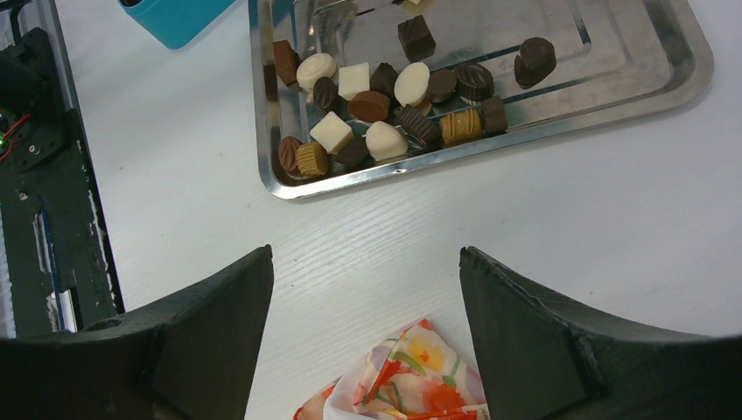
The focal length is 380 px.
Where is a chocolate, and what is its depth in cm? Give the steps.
Pixel: (416, 37)
Endpoints: (401, 46), (430, 33)
Span in the image = √((430 - 401)² + (46 - 33)²) = 32 px
Physical span ≈ 2.6 cm
Depth = focal length × physical span / span in the image = 380 × 2.6 / 32 = 30.9 cm
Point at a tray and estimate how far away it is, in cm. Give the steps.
Pixel: (634, 57)
Endpoints: (255, 99), (689, 99)
Span in the image = 689 - 255 = 434 px
Physical span ≈ 34.2 cm
Depth = focal length × physical span / span in the image = 380 × 34.2 / 434 = 29.9 cm
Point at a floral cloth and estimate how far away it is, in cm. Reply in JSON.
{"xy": [413, 382], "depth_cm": 25.3}
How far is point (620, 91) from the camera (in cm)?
27.7
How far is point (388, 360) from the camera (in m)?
0.245
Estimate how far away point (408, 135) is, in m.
0.309
